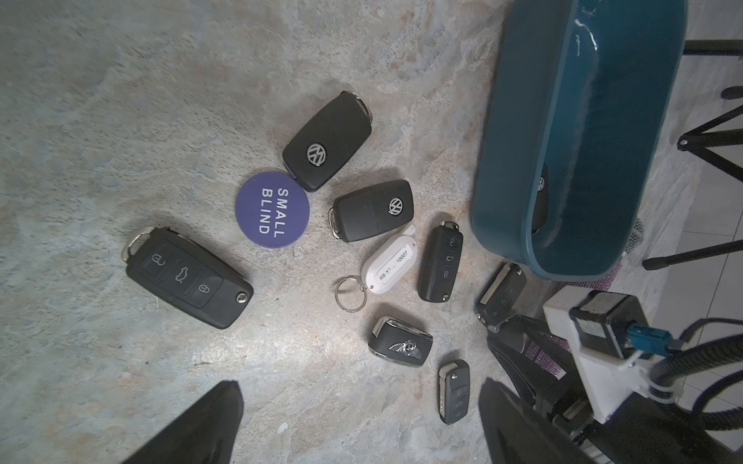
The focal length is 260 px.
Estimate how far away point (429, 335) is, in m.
0.236
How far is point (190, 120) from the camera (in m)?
0.146
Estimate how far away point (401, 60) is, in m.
0.193
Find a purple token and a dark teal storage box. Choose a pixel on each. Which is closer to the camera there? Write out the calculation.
Purple token: at (273, 206), depth: about 17.0 cm
Dark teal storage box: at (518, 132), depth: about 19.7 cm
Comparison: 17.0 < 19.7
Closer: purple token
